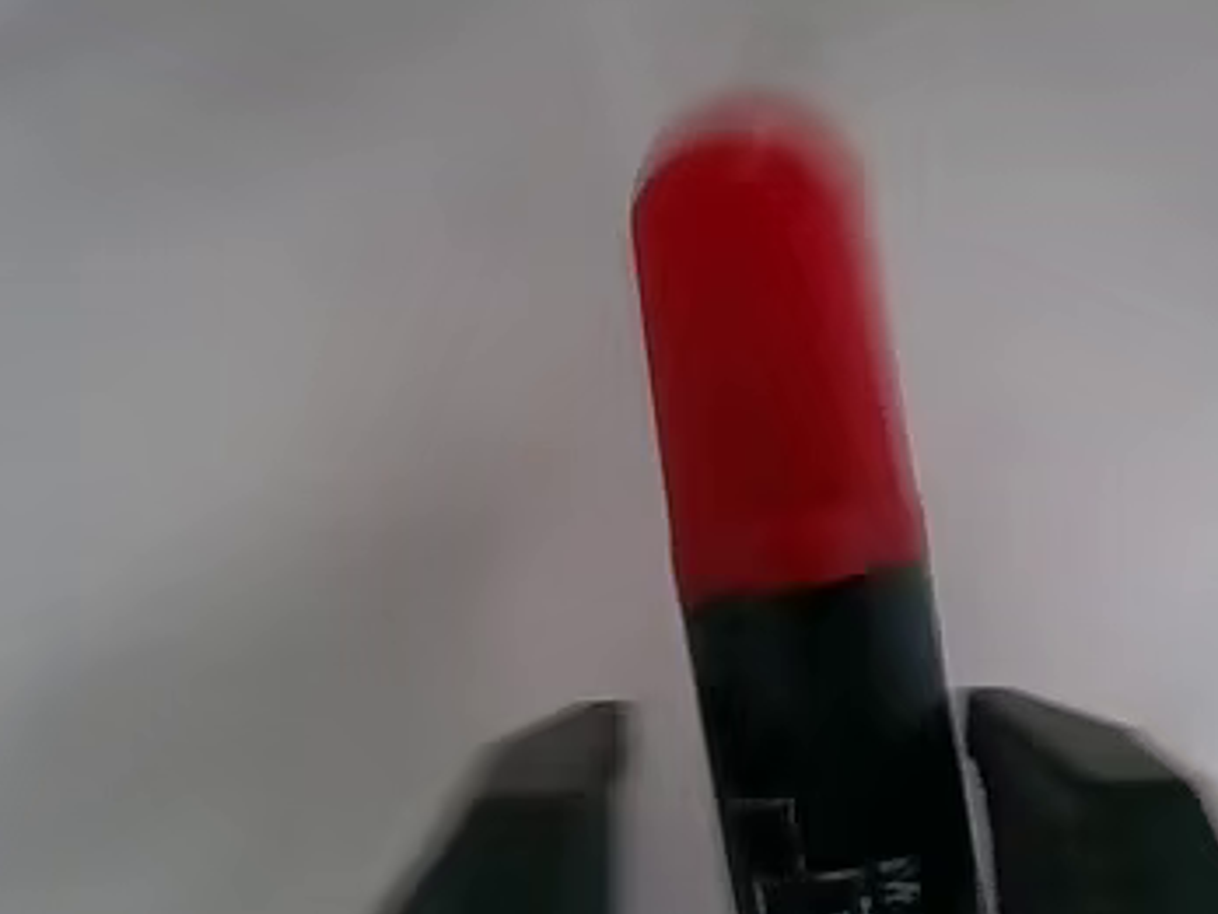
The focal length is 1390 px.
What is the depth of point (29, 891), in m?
0.10
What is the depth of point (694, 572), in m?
0.09
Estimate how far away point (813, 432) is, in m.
0.09
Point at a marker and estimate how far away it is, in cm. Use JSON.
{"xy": [796, 516], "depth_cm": 9.0}
